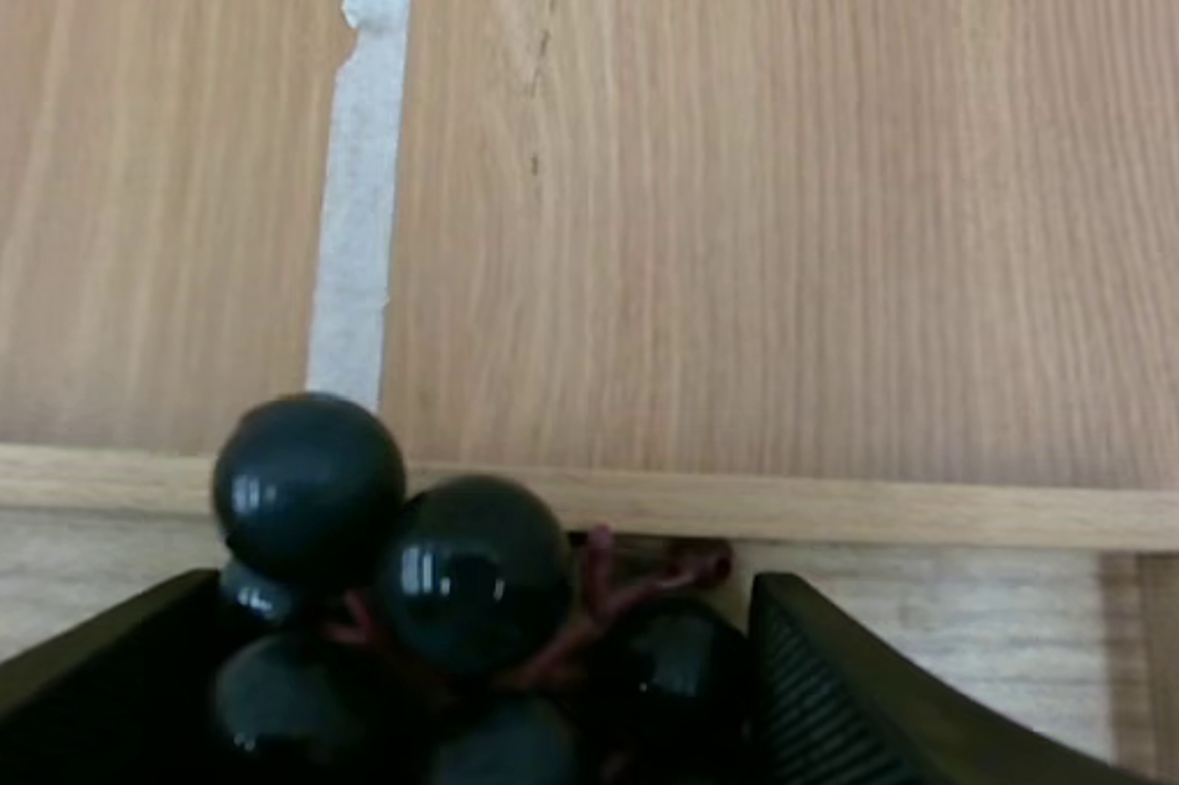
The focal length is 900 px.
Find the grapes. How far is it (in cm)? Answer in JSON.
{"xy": [311, 480], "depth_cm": 8.8}
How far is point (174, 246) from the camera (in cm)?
14.4
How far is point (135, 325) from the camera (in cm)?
14.2
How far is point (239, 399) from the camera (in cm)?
13.9
